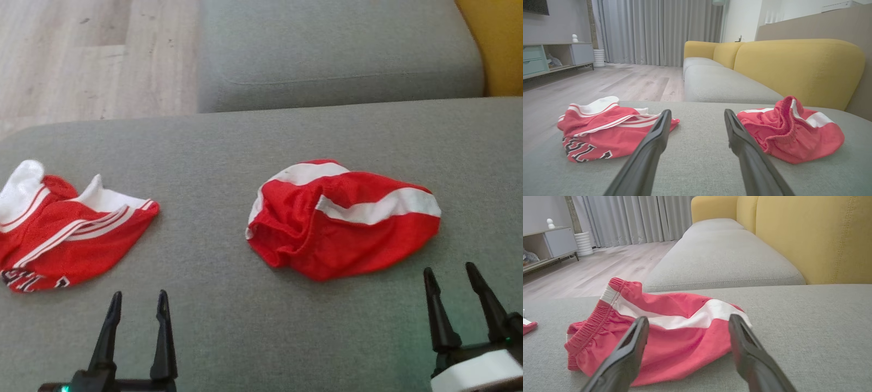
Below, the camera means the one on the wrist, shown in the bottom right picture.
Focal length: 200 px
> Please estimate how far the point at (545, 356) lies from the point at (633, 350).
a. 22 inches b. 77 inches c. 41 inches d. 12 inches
d
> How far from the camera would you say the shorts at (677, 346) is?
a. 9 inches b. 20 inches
a
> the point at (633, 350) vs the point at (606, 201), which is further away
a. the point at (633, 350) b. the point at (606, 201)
b
